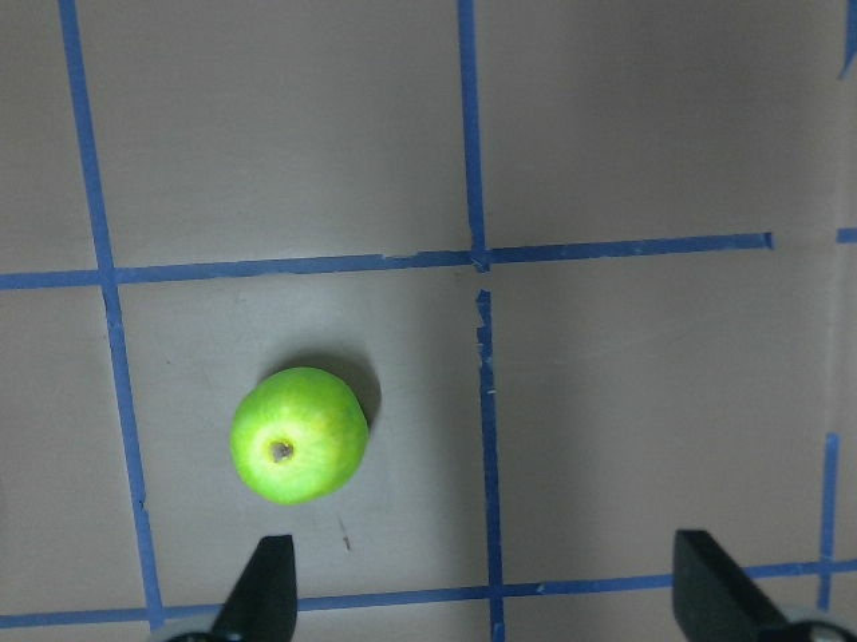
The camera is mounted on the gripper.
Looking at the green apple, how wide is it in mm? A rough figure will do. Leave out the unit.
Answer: 79
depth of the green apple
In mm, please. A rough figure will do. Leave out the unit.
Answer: 354
